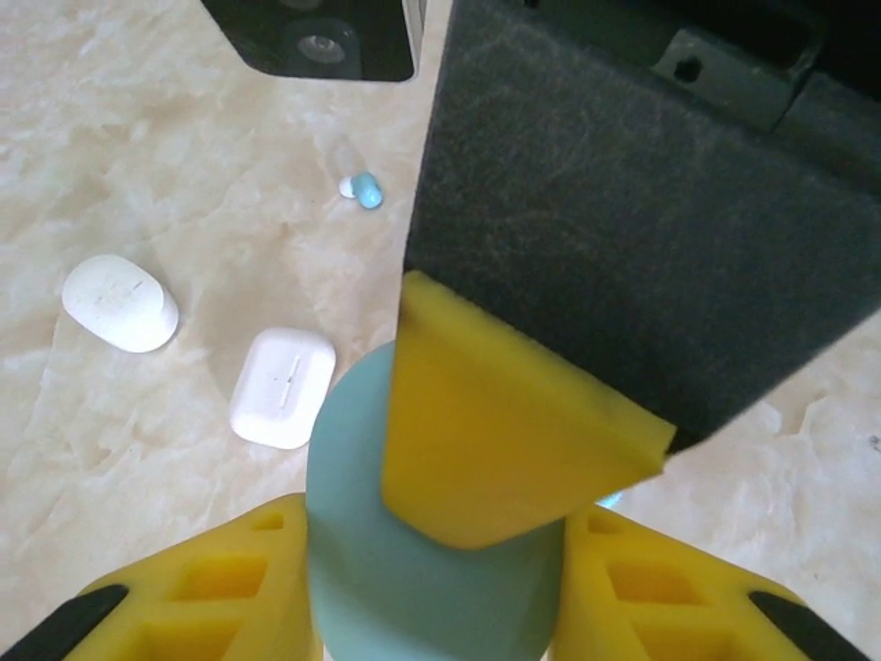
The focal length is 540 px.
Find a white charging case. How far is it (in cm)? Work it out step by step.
Position in the image: (285, 375)
Edges: (263, 443), (300, 331)
Span in pixels = sqrt((300 - 263)^2 + (443 - 331)^2) = 118 px
Actual span: about 5.7 cm
Distance = focal length * actual span / span in pixels = 540 * 5.7 / 118 = 26.1 cm
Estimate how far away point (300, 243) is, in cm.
31.5
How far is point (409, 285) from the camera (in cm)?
5.7
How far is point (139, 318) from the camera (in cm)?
27.2
